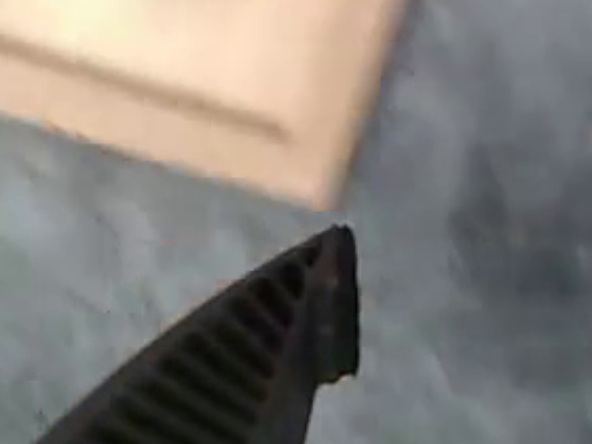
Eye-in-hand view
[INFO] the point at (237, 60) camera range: 17.2 centimeters
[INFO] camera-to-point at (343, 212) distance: 17.9 centimeters
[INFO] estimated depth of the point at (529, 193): 17.9 centimeters
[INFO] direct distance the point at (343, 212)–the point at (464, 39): 4.0 centimeters
